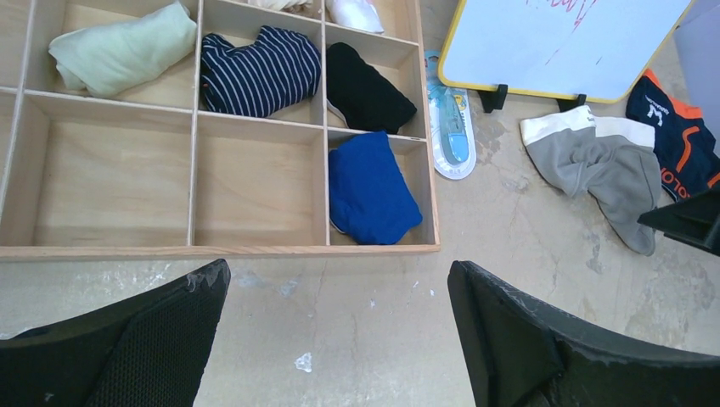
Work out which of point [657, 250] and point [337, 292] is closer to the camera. point [337, 292]
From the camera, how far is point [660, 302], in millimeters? 542
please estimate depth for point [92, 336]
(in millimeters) 74
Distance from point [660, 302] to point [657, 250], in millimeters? 80
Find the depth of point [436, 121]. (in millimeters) 441
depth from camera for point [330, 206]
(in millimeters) 340
